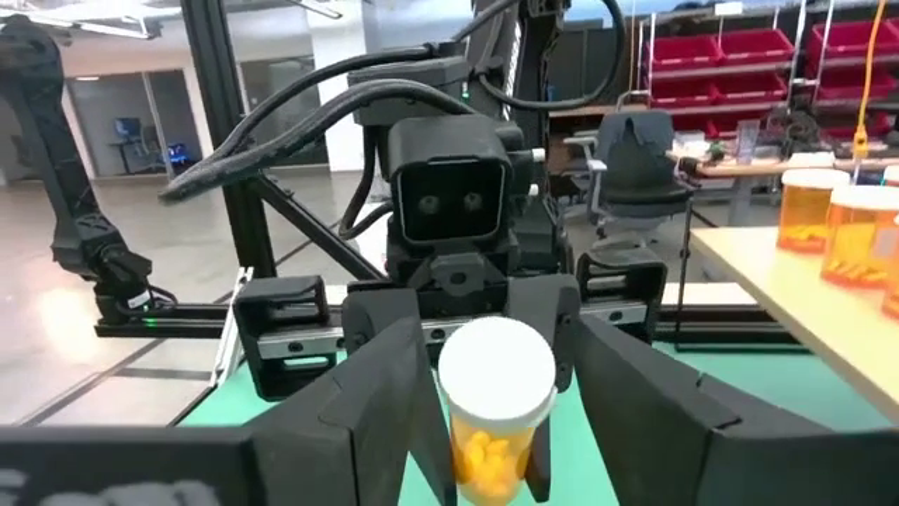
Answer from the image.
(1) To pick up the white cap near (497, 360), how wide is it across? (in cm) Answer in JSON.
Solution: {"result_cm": 2.6}
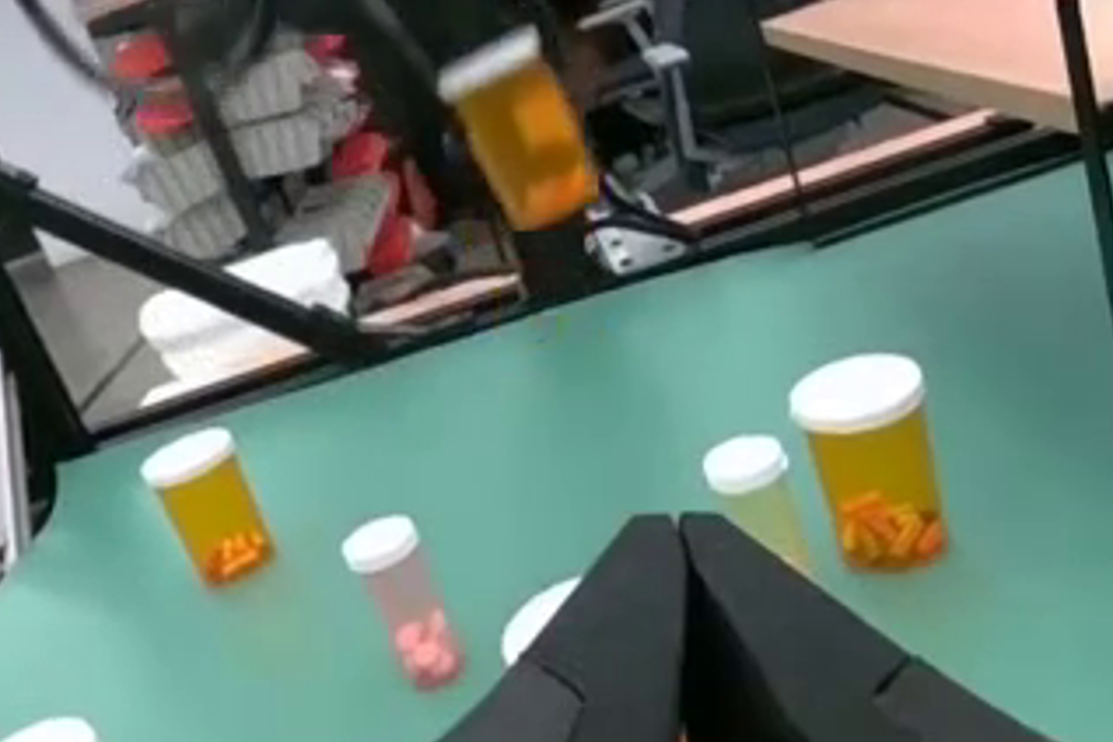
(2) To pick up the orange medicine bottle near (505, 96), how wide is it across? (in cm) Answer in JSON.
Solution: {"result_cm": 4.2}
